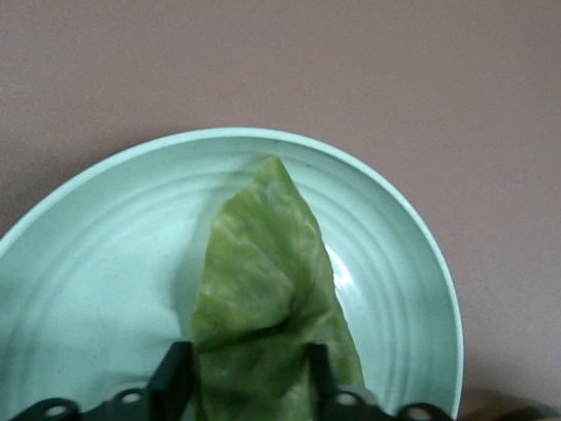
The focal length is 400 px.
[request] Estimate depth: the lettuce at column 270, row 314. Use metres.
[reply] The depth is 0.147 m.
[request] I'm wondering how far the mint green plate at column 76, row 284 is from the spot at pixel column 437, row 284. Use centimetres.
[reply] Straight line: 15.0 cm.
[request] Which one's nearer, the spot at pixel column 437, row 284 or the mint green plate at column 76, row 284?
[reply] That would be the mint green plate at column 76, row 284.
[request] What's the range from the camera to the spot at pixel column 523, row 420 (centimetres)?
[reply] Estimated at 23.7 cm.
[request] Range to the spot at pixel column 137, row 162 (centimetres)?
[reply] It's about 12.8 cm away.
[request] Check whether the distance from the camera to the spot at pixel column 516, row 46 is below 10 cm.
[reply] No.
